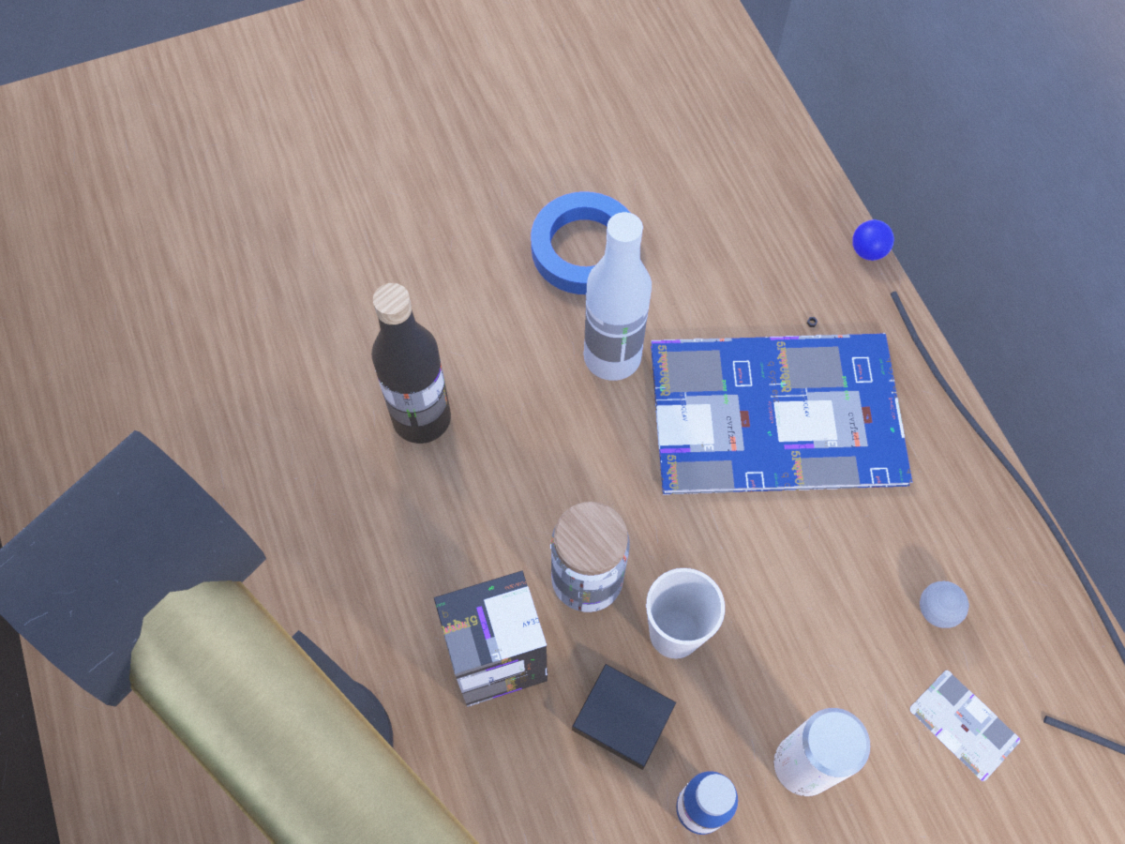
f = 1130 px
Camera distance of the bottle at (409,369) in centimeters? 99.2 cm
Checking: how far is the jar at (589,556) from my camera right now in centimeters? 94.8 cm
How far is the jar at (589,556) located from the book at (777,414) in centimeters? 29.2 cm
